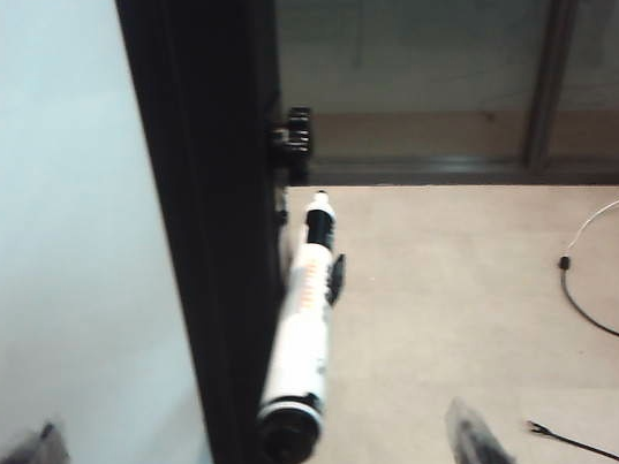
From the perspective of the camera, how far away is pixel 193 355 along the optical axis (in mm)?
203

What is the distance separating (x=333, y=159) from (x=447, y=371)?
0.964 m

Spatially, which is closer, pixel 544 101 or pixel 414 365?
pixel 414 365

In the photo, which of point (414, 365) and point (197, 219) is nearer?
point (197, 219)

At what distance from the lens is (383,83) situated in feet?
5.883

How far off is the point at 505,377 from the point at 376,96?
1029mm

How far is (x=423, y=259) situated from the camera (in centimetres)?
158.9

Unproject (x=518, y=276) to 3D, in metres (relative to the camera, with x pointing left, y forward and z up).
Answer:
(-0.599, 1.513, -0.129)

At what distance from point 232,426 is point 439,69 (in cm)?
173.5

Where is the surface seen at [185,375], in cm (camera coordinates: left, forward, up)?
(5.0, 21.1, -5.8)

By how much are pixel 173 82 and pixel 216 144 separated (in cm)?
1.8

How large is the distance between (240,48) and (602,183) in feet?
7.026

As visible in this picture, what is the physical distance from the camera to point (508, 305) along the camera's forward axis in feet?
4.645

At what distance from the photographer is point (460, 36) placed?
1705mm

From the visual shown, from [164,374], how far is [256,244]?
0.087 m

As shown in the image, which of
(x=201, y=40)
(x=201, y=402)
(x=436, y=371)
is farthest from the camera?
(x=436, y=371)

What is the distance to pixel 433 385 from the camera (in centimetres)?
120.1

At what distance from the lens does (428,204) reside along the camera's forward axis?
1.859m

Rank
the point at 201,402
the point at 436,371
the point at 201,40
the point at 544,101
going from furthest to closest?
the point at 544,101 > the point at 436,371 > the point at 201,402 > the point at 201,40

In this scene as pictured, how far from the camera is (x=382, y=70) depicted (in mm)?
1768

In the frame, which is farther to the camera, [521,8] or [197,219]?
[521,8]

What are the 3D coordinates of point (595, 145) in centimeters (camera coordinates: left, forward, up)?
(-104.0, 192.0, 31.5)

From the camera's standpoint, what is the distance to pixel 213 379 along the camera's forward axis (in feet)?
0.671
